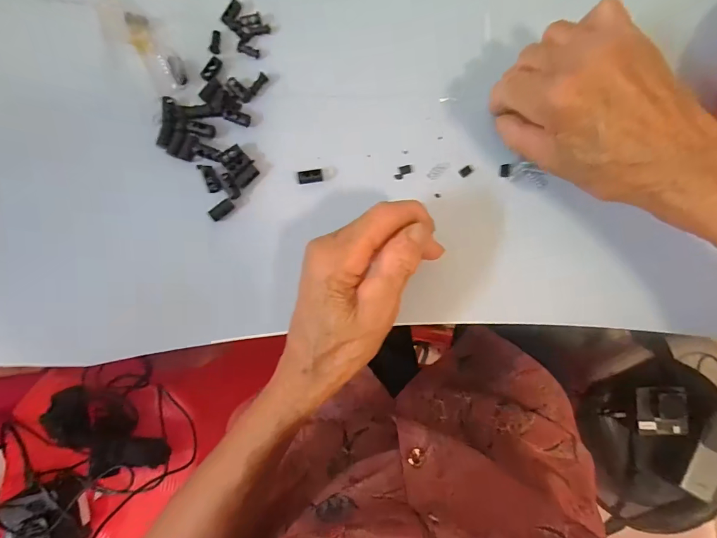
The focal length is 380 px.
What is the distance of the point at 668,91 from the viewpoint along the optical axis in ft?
0.642

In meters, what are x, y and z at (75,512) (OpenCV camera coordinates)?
(-0.349, 0.300, 0.474)

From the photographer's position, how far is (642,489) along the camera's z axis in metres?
0.627

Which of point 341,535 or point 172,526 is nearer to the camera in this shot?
point 341,535

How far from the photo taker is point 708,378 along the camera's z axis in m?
0.647

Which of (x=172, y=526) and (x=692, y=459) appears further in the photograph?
(x=692, y=459)

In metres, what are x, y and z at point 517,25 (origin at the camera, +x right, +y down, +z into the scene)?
(0.117, -0.179, 0.283)

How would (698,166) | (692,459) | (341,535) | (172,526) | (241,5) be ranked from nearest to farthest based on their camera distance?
(698,166) < (341,535) < (172,526) < (241,5) < (692,459)

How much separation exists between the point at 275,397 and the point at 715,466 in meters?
0.732

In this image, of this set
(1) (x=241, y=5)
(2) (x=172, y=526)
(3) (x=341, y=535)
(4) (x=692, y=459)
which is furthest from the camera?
(4) (x=692, y=459)

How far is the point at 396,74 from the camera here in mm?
289

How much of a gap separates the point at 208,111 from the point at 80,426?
17.32 inches

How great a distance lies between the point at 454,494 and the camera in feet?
0.939

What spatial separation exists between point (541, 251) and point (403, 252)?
0.411 feet

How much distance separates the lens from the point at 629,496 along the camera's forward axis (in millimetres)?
638

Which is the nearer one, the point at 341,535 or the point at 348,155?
the point at 341,535

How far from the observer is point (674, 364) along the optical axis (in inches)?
24.99

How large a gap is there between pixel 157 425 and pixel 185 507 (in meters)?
0.281

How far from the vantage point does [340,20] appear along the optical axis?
0.961 feet

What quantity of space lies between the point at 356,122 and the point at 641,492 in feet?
2.448

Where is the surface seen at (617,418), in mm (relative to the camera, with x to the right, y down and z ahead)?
(444, 255, 659)

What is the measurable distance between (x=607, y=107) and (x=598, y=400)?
59.9 centimetres

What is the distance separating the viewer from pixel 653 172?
0.645 ft
